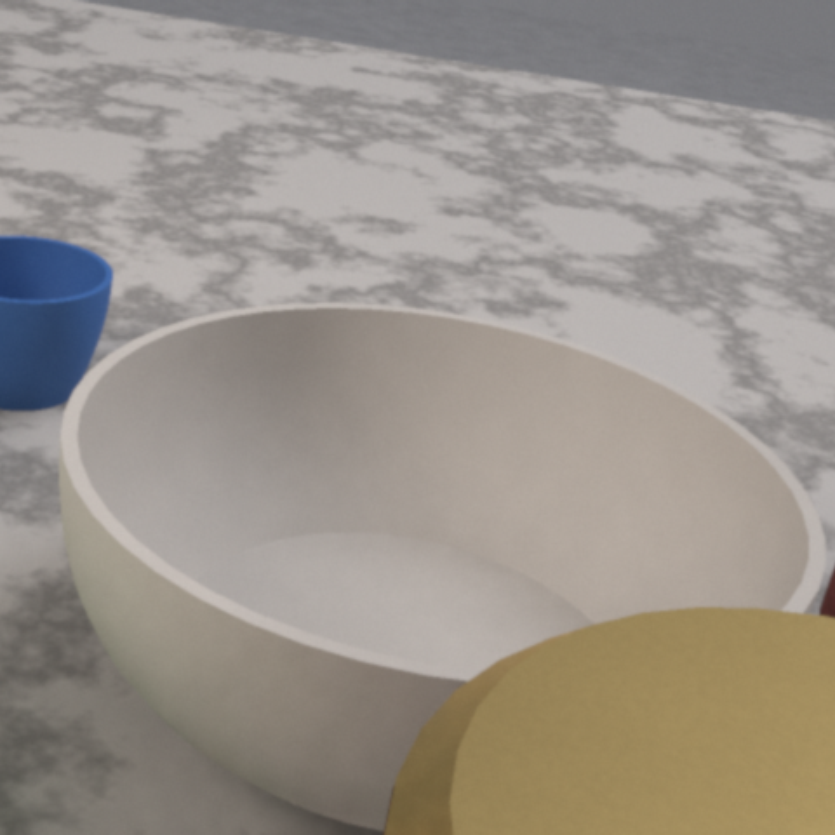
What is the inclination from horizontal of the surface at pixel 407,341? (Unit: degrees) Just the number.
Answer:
87
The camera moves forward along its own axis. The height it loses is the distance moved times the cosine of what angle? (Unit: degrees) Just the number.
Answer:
64
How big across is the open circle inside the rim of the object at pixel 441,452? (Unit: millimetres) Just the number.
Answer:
133
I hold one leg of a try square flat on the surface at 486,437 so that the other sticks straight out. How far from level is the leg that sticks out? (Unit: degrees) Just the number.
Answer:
20
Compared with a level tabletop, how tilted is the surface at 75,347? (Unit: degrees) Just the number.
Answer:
78
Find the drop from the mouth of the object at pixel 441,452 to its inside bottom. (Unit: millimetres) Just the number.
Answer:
47
